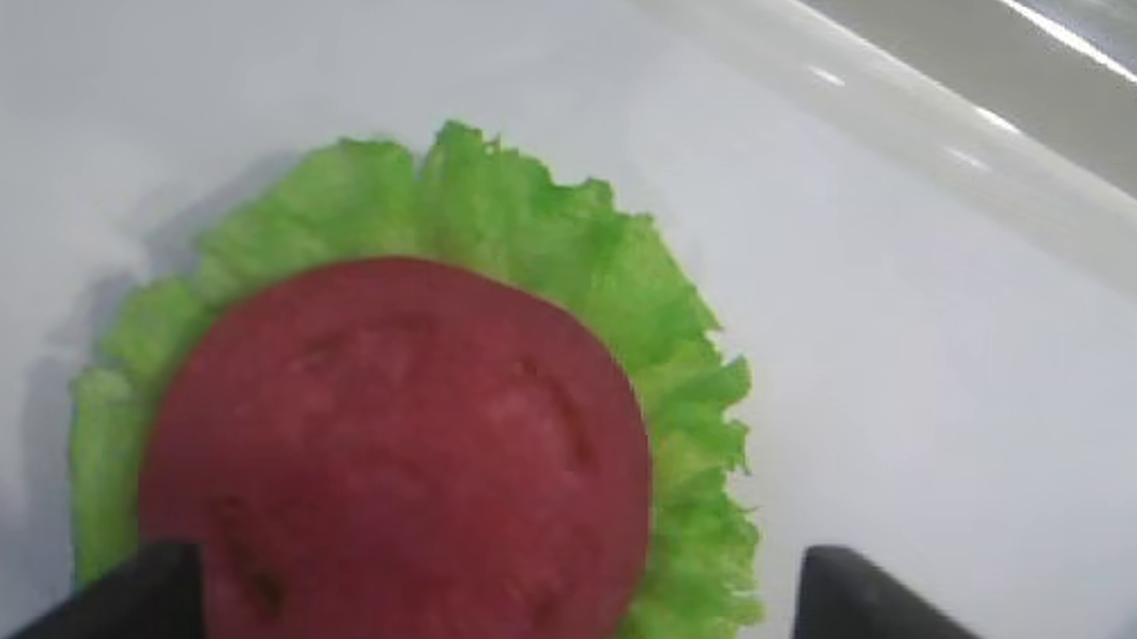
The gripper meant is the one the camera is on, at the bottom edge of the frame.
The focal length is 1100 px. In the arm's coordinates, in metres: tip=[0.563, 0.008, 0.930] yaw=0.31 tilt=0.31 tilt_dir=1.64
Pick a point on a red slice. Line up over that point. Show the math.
Red slice: pixel (402, 456)
Spot straight below the gripper: (476, 535)
Offset right in the image ≈ -0.012 m
Offset up in the image ≈ 0.012 m
Image right, in the arm's axes = (cos(yaw), sin(yaw)) = (cos(0.31), sin(0.31)) = (0.952, 0.305)
Image up, in the arm's axes = (-sin(yaw), cos(yaw)) = (-0.305, 0.952)
Move = offset right × image right + offset up × image up = -0.012 × (0.952, 0.305) + 0.012 × (-0.305, 0.952) = (-0.015, 0.008) m
Target = tip + move = (0.563, 0.008) + (-0.015, 0.008) = (0.548, 0.016) m
Distance to move = √((-0.015)² + 0.008²) = 0.017 m
Lined up already (within 0.02 m)? 0.017 < 0.02, so yes
